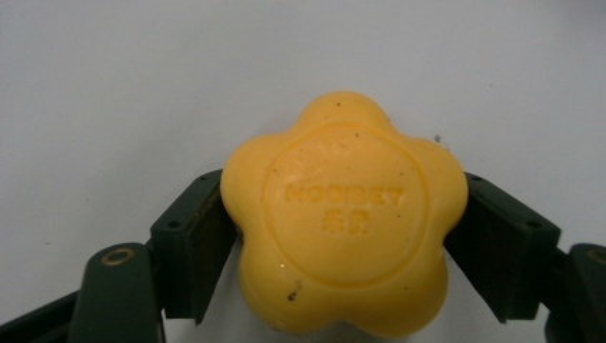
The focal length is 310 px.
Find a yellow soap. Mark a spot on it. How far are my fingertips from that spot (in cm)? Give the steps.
Where the fingertips would meet: pixel (329, 192), depth ~ 11.4 cm
Yellow soap: pixel (343, 192), depth ~ 6.5 cm
Ahead = object depth - fingertip depth = 6.5 - 11.4 = -4.9 cm
Right of the fingertips ~ -0.1 cm
Down from the fingertips ~ -0.3 cm
Distance = sqrt(ahead**2 + right**2 + down**2) = sqrt((-4.9)**2 + (-0.1)**2 + (-0.3)**2) = 4.9 cm
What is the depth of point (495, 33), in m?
0.129
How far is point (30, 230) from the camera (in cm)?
11.0
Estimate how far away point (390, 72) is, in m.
0.125
